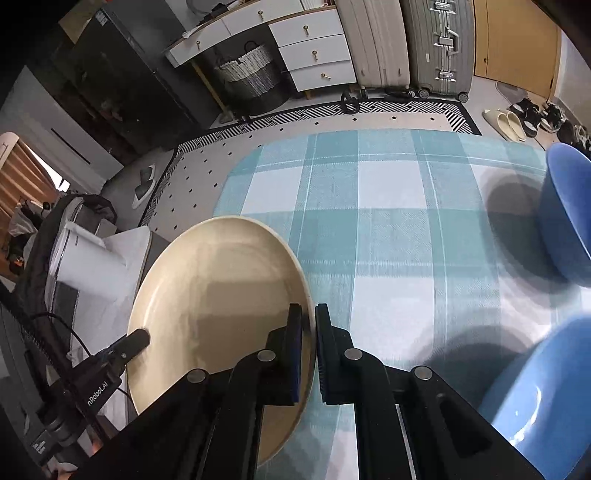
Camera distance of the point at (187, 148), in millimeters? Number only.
1361

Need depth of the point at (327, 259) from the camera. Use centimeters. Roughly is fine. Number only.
22

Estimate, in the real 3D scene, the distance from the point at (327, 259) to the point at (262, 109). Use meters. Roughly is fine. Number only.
1.36

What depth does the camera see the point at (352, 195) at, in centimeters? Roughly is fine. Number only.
25

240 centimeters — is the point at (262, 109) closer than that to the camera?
Yes

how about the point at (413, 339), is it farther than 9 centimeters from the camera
Yes

